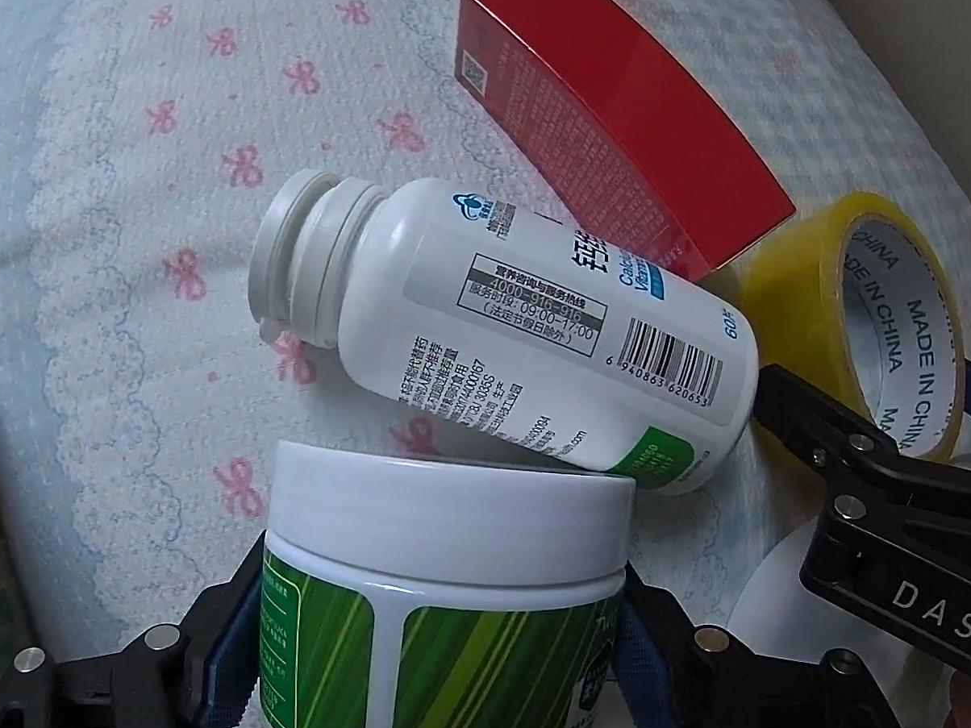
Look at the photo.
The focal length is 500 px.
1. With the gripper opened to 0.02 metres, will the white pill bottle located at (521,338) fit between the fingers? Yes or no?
no
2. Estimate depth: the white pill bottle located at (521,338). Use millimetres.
82 millimetres
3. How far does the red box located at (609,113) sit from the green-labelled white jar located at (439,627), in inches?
4.4 inches
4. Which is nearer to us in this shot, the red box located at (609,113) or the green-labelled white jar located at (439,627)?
the green-labelled white jar
